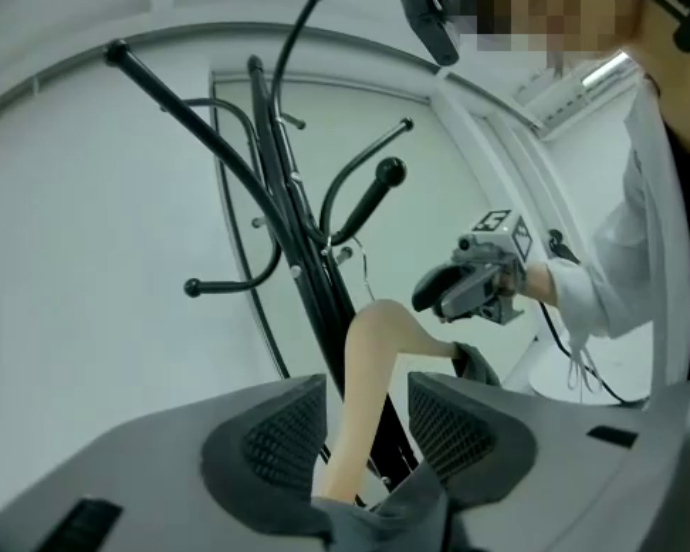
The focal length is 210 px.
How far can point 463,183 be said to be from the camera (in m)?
1.18

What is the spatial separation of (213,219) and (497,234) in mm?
667

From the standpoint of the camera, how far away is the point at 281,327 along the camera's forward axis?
0.66 m

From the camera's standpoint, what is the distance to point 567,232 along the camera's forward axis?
146.6cm

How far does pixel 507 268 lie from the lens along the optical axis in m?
0.23

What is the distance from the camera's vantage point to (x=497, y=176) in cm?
117.7

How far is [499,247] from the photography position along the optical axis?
0.24 meters

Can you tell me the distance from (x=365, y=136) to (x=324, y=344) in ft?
3.68

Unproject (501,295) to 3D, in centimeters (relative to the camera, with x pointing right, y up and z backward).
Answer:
(21.3, -2.8, -24.7)

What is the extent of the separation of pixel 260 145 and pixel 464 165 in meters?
1.52

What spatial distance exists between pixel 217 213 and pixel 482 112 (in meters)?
2.74

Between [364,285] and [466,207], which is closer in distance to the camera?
[364,285]

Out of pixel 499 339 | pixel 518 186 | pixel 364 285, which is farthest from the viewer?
pixel 518 186

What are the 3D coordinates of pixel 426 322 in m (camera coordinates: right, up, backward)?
(0.343, -0.201, -0.853)

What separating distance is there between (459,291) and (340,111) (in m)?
1.18

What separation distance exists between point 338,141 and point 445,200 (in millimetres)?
649

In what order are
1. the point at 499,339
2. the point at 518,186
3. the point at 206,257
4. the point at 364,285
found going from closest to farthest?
the point at 206,257, the point at 364,285, the point at 499,339, the point at 518,186

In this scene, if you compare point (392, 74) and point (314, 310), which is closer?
point (314, 310)

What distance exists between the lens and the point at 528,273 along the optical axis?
9.48 inches

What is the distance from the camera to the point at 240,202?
712 millimetres

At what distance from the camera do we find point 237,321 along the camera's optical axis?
0.52 meters

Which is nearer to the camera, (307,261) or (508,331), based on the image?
(307,261)

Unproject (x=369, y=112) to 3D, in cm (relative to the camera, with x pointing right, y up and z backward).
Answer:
(12.4, 94.5, -104.9)
